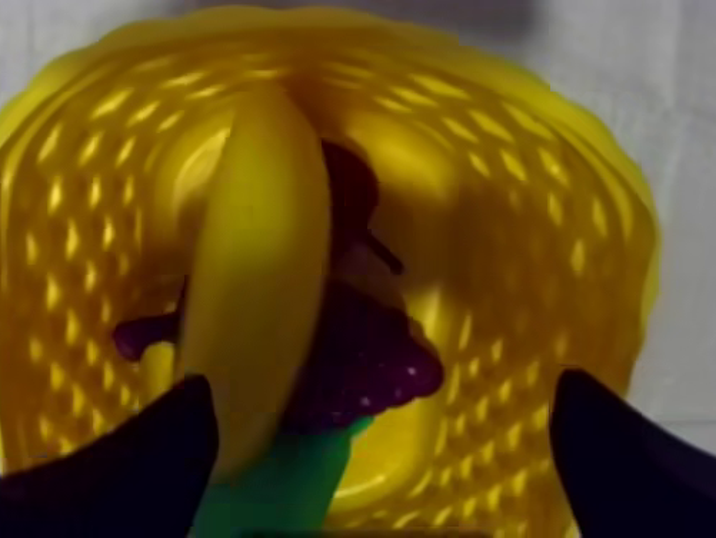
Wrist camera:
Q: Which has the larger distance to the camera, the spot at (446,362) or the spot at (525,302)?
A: the spot at (446,362)
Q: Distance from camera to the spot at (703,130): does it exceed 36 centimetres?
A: nope
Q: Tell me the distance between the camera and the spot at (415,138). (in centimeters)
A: 19.0 centimetres
